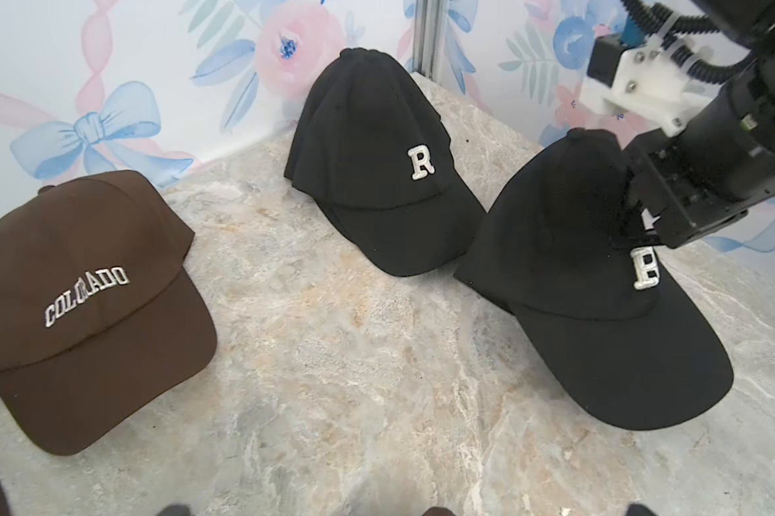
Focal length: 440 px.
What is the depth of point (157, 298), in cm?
40.3
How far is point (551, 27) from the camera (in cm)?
61.2
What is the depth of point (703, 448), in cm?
38.3
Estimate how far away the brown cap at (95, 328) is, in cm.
35.4
